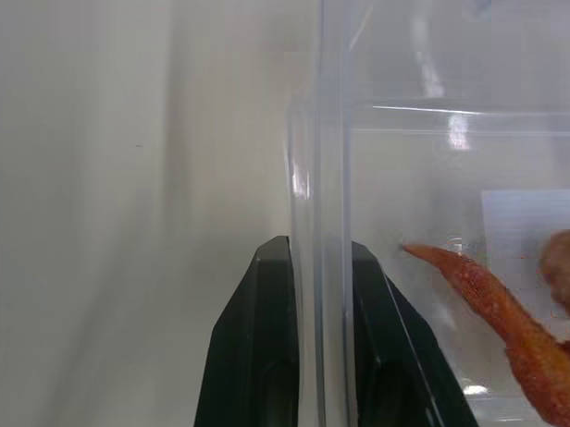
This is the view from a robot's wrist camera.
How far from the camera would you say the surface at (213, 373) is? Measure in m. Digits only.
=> 0.060
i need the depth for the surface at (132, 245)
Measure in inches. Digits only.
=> 4.5
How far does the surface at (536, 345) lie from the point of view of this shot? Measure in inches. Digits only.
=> 3.7
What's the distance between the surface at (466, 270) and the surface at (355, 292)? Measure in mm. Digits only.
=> 54
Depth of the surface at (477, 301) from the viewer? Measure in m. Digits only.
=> 0.104
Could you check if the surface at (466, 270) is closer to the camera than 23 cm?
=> yes
